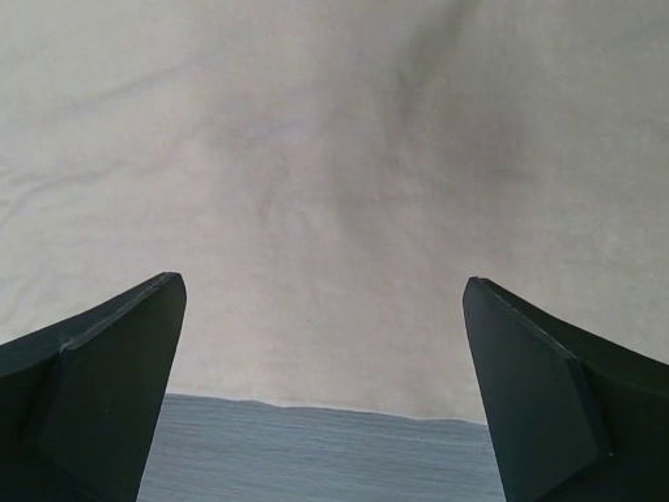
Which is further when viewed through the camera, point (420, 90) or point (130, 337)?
point (420, 90)

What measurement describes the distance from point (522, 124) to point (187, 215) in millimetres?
182

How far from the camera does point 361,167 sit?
0.24 metres

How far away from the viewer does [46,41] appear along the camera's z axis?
0.29 meters

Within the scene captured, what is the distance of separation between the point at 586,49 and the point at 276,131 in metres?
0.14

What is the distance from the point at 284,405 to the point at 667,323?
19.9 centimetres

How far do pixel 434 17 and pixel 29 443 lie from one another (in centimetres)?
20.7

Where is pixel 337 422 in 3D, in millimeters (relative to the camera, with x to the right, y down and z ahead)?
(2, 96, 291)

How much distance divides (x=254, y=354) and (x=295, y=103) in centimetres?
14.5

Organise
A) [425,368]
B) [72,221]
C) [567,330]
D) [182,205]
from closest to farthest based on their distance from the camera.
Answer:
[567,330]
[425,368]
[182,205]
[72,221]

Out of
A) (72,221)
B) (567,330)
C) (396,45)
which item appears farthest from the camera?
(72,221)

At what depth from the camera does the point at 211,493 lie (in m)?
0.35

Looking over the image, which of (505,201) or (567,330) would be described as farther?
(505,201)

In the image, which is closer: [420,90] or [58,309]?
[420,90]

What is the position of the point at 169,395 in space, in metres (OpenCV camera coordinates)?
(-0.107, 0.094, 0.335)

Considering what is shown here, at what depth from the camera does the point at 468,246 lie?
0.771ft

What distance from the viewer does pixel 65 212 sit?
32.5 centimetres

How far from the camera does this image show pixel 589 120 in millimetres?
203

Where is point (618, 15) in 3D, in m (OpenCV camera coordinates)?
(0.108, -0.089, 0.189)

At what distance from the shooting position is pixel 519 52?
20.5 centimetres

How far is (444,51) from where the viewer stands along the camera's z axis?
0.21 m

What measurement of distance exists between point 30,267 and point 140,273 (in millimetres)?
98

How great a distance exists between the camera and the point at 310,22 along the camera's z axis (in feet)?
0.76
